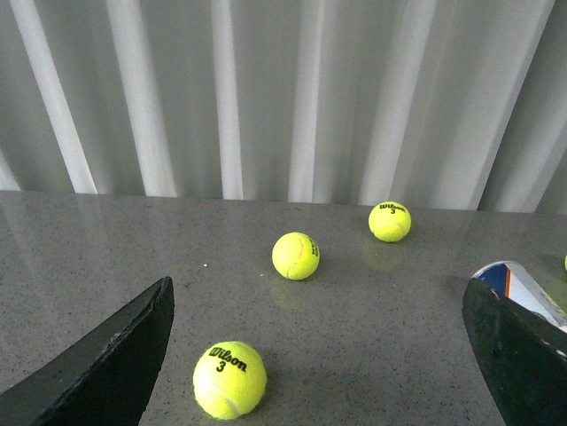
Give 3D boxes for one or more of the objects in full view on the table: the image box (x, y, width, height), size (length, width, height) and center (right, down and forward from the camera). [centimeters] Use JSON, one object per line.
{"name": "yellow tennis ball", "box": [193, 342, 74, 78], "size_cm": [6.4, 5.1, 6.0], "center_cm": [-5.0, 16.3, 32.7]}

